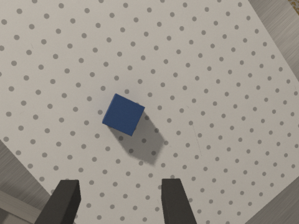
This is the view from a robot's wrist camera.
> Depth to the block near x=123, y=114, please. No need to be exact.
216 millimeters
> Of the point at x=291, y=94 and the point at x=112, y=133, which one is farther from the camera?
the point at x=291, y=94
> depth from camera for the point at x=213, y=148
No need to be exact.
273 millimeters
> Compare the depth of the point at x=215, y=199 and the point at x=6, y=143. Which is farther?
the point at x=215, y=199
> For the log: distance between the point at x=112, y=133 and the block near x=123, y=114? No need to be exact.
42 millimeters
> Please identify which of the point at x=46, y=22 and the point at x=298, y=178 is nearest the camera.
the point at x=46, y=22
> Can you measure the point at x=298, y=178 to the point at x=6, y=143? No need to be exact.
364 millimeters
> What distance is there between the point at x=213, y=148 and the point at x=215, y=199? No need to be exact.
65 millimeters
